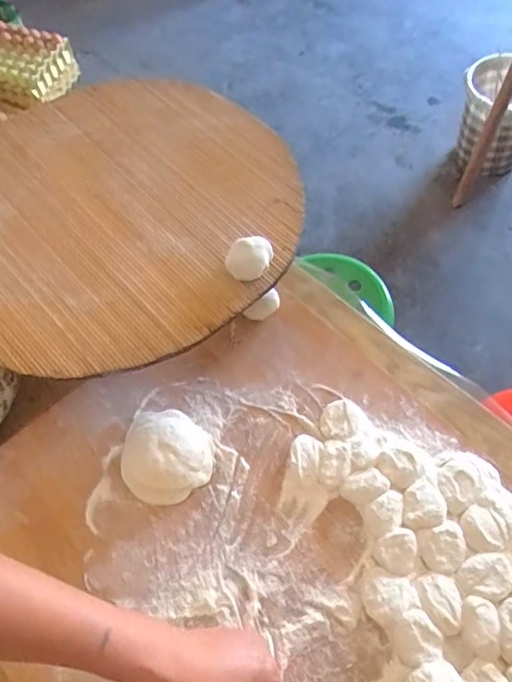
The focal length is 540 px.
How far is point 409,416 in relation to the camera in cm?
61.3

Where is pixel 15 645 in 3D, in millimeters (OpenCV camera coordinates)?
(-159, 201, 357)

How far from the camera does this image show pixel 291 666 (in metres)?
0.500

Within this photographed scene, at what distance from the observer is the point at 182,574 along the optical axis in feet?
1.795

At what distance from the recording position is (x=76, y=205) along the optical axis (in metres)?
0.660

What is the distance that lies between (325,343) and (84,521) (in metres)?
0.343

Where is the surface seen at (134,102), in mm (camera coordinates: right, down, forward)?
(-166, -326, 745)

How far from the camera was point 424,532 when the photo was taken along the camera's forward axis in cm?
53.8

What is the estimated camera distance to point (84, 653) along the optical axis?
14.61 inches

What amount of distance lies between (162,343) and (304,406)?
183mm

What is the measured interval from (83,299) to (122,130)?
0.891ft

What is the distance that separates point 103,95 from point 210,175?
220 mm

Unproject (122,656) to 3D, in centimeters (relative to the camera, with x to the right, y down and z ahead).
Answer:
(-9.4, 22.1, 37.7)

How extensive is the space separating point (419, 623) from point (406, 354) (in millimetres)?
308

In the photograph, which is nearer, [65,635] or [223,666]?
[65,635]

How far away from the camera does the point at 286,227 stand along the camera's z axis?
63.1cm

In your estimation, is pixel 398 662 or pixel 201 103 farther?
pixel 201 103

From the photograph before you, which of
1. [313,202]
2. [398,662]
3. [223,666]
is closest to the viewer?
[223,666]

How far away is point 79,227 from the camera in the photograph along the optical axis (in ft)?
2.114

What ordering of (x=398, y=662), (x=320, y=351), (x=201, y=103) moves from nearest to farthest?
(x=398, y=662), (x=320, y=351), (x=201, y=103)

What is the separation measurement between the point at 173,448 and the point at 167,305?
6.08 inches

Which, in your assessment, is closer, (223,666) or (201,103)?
(223,666)

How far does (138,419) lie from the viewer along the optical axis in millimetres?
630
